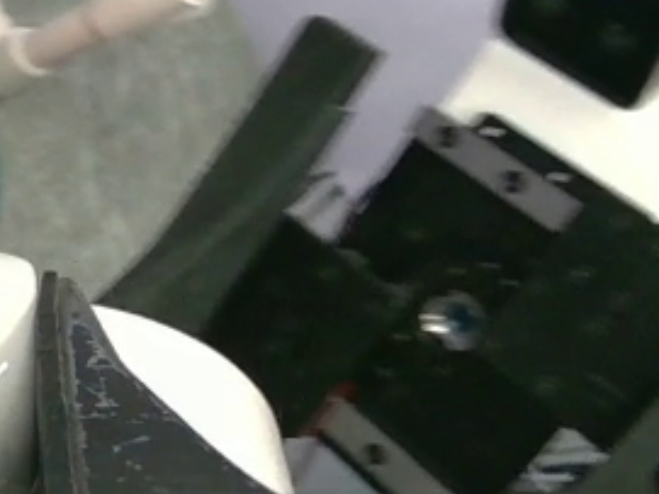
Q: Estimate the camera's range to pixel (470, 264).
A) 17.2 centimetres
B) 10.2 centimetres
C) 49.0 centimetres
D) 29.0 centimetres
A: D)
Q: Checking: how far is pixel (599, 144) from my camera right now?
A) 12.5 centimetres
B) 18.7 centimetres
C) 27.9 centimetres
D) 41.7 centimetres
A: C)
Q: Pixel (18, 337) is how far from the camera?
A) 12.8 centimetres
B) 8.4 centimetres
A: A)
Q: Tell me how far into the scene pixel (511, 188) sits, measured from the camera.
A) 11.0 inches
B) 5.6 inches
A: A)
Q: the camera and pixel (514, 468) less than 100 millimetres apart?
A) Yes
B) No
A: B)
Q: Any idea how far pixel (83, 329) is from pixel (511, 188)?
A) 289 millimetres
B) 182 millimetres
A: B)
